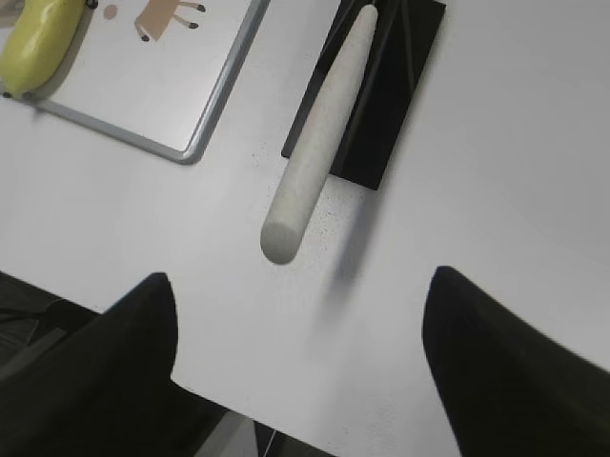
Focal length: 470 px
> Need depth of point column 201, row 392 from the camera. (Unit: millimetres)
around 333 mm
> Need depth of point column 140, row 167 from the camera. (Unit: millimetres)
around 357 mm
> Need depth of point column 187, row 52 from the camera. (Unit: millimetres)
around 362 mm
